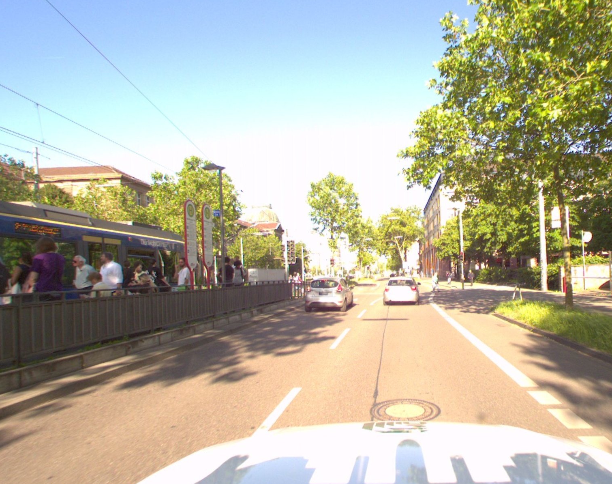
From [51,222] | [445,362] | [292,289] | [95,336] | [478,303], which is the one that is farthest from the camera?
[292,289]

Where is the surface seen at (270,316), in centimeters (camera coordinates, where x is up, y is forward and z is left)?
(-257, 1412, 111)

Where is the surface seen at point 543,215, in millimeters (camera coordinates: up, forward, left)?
(1816, 23141, -15426)

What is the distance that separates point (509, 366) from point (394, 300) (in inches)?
493

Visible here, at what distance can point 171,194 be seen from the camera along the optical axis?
3650 centimetres

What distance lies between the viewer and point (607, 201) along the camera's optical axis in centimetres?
3480

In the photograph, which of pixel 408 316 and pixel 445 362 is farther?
pixel 408 316

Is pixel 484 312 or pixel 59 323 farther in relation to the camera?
pixel 484 312

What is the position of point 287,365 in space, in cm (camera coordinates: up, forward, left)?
(-209, 682, 26)

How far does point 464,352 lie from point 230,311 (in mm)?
8190

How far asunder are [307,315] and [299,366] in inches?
334

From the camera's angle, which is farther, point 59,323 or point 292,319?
point 292,319

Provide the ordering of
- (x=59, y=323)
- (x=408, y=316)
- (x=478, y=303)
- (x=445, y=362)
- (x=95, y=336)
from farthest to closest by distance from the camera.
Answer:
1. (x=478, y=303)
2. (x=408, y=316)
3. (x=95, y=336)
4. (x=59, y=323)
5. (x=445, y=362)

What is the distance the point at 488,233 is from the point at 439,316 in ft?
88.3

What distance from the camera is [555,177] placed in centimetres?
1071

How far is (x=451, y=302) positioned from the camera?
767 inches

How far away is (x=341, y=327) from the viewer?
11.4 metres

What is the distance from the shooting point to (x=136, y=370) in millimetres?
7046

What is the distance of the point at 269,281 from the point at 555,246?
20.0 meters

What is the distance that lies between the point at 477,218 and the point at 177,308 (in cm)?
3464

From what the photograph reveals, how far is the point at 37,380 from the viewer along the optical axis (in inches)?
237

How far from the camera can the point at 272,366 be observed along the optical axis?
6813mm

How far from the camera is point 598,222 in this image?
119 ft
